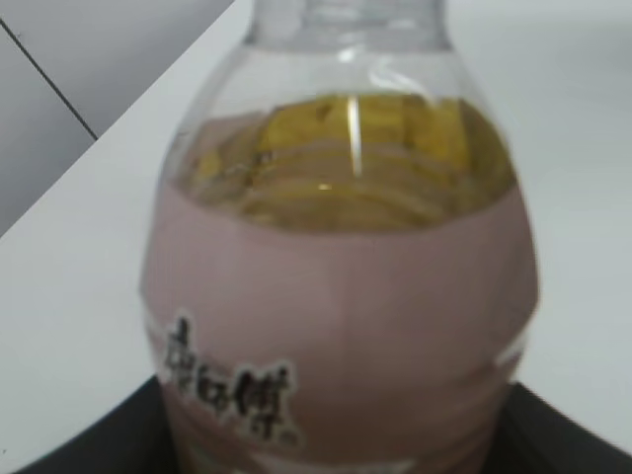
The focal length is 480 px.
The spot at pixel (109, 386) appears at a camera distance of 12 in.
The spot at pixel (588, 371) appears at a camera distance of 10 in.
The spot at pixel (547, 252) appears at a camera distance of 12 in.
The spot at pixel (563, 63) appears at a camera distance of 16 in.
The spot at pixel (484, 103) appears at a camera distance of 15 in.
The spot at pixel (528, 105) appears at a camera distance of 15 in.
